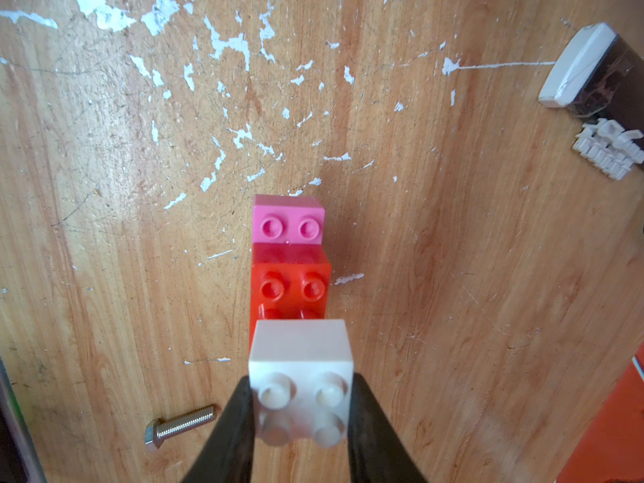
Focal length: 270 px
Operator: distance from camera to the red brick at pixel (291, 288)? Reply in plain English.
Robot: 11 cm from the camera.
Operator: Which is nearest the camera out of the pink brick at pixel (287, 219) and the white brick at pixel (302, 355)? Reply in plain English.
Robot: That's the white brick.
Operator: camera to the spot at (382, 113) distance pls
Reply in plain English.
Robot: 21 cm, roughly.
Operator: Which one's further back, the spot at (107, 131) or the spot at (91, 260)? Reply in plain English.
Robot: Farther: the spot at (91, 260)
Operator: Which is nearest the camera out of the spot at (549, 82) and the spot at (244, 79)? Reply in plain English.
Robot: The spot at (244, 79) is the nearer one.
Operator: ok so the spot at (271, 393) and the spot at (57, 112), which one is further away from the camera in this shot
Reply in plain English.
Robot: The spot at (57, 112), I'd say.
